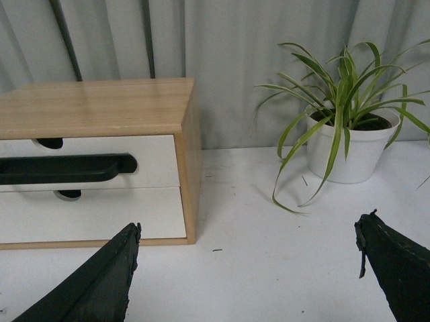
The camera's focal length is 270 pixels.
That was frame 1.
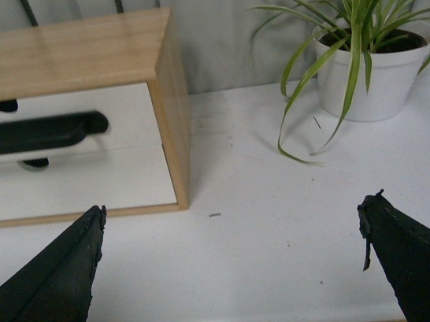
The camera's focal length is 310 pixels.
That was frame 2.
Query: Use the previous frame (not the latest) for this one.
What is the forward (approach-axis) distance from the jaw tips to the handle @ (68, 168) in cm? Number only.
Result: 20.6
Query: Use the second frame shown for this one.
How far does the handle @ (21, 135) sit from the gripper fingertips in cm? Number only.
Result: 29.5
